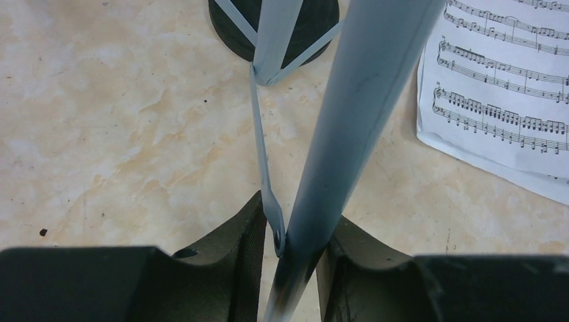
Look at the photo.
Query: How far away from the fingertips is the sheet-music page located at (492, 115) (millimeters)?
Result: 245
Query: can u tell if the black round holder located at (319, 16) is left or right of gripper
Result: right
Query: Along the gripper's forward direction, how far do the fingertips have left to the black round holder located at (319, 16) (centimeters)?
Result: 17.2
